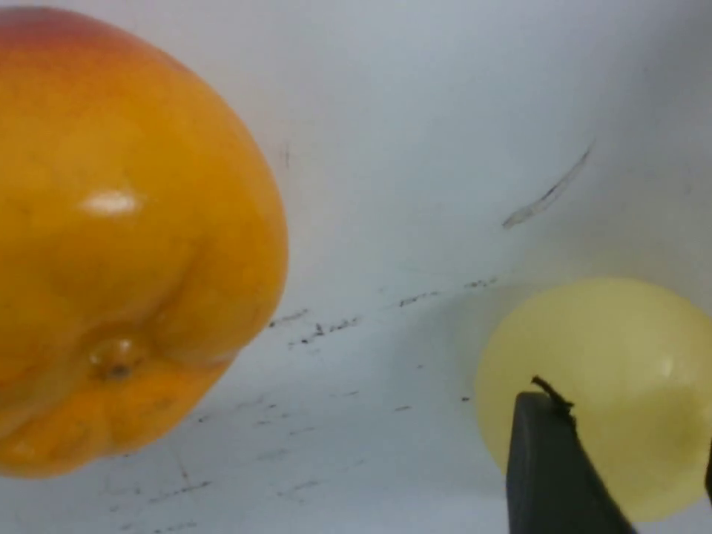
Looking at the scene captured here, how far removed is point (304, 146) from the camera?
157mm

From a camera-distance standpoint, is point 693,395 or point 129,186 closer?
point 129,186

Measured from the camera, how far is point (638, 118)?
14.8cm

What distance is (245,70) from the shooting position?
0.508ft

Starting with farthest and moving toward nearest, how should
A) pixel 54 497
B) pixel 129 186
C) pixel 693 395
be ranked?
pixel 54 497 > pixel 693 395 > pixel 129 186

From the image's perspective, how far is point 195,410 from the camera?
0.572ft

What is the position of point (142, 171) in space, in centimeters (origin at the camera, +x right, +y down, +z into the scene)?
(-3.1, -1.4, 10.0)

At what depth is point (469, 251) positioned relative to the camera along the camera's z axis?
0.517 ft

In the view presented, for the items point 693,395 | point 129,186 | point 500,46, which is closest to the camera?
point 129,186

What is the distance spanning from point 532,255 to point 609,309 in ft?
0.105

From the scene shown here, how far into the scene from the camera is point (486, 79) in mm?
149

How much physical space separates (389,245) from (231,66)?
0.055 m

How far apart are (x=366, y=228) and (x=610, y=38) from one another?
6.8 centimetres

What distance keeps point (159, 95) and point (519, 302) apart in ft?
0.309

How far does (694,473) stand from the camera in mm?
119

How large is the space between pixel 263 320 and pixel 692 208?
0.099 meters

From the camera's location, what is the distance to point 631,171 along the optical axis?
150 mm

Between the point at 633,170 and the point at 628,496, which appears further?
the point at 633,170

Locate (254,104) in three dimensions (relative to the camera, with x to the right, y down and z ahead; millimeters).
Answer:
(-24, -38, 156)

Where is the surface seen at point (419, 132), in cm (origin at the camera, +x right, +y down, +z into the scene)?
(1.5, -3.1, 15.3)

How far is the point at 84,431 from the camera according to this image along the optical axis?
0.375 ft

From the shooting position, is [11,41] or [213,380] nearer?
[11,41]

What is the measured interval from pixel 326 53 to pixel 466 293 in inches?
2.53
